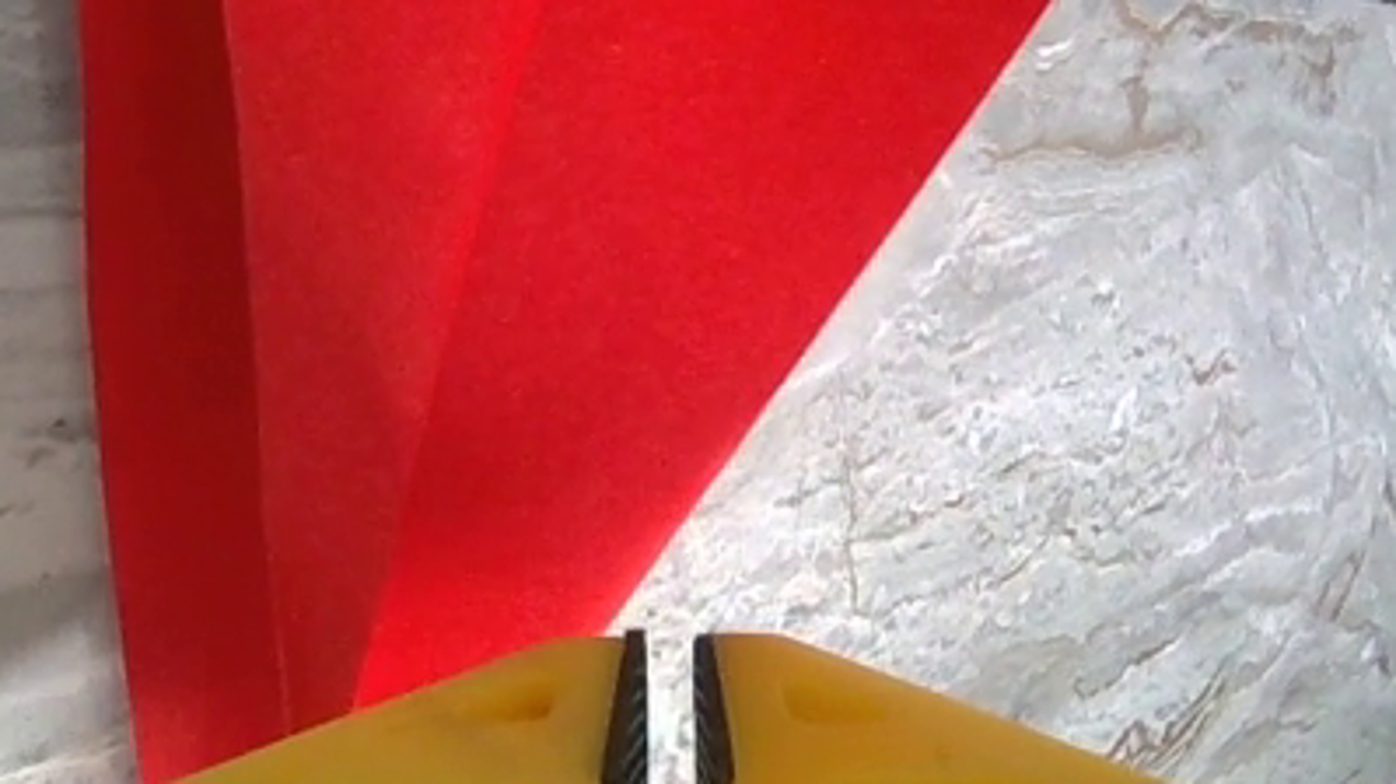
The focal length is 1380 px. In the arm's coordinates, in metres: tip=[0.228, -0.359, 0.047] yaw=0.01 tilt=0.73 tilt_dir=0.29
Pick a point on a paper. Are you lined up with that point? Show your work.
Paper: pixel (530, 50)
Spot straight below the gripper: (425, 532)
Error right in the picture ≈ 0.010 m
Error up in the picture ≈ 0.040 m
Picture right, in the arm's axes = (cos(yaw), sin(yaw)) = (cos(0.01), sin(0.01)) = (1.000, 0.010)
Picture up, in the arm's axes = (-sin(yaw), cos(yaw)) = (-0.010, 1.000)
Move = error right × picture right + error up × picture up = 0.010 × (1.000, 0.010) + 0.040 × (-0.010, 1.000) = (0.010, 0.040) m
Goal = tip + move = (0.228, -0.359) + (0.010, 0.040) = (0.238, -0.319) m
Distance to move = √(0.010² + 0.040²) = 0.041 m
Lined up (within 0.02 m)? 0.041 ≥ 0.02, so no
